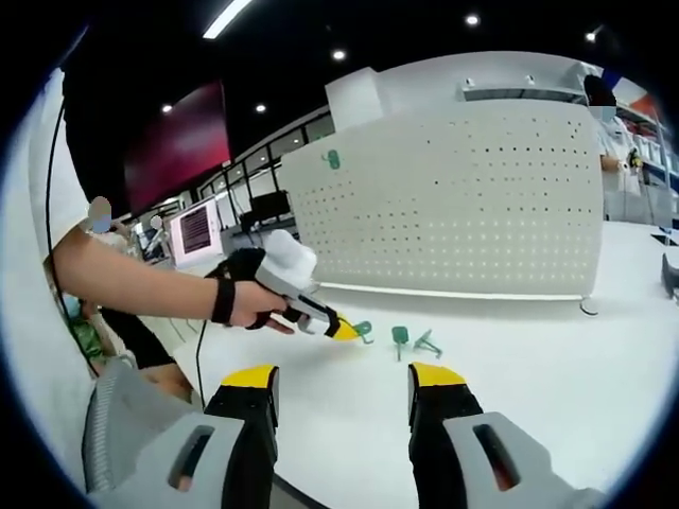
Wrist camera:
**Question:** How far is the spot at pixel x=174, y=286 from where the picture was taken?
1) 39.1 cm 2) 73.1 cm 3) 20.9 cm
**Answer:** 3)

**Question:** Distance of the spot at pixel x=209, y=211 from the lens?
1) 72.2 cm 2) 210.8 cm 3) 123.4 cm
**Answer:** 1)

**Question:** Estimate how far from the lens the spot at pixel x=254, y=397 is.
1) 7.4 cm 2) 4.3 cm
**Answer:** 1)

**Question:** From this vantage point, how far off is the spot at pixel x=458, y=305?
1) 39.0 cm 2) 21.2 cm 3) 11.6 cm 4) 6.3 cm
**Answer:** 1)

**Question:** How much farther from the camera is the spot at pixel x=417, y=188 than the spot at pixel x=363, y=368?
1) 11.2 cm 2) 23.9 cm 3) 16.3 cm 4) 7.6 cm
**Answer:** 4)

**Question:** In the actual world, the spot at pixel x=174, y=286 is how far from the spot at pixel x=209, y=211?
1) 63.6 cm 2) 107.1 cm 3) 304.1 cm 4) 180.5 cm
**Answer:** 1)

